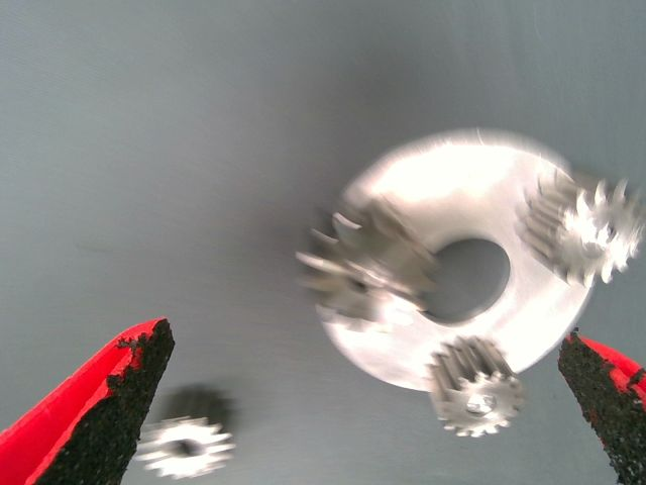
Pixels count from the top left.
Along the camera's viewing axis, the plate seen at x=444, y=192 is 172 millimeters out.
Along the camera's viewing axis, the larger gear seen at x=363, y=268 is 150 millimeters out.
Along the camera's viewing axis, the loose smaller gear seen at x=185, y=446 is 206 millimeters out.
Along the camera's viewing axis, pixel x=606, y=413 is 80 millimeters out.
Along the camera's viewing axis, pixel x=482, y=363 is 182 millimeters out.
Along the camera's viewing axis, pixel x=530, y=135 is 171 millimeters out.
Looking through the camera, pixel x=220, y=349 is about 209 millimeters away.
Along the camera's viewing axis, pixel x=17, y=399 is 211 millimeters out.
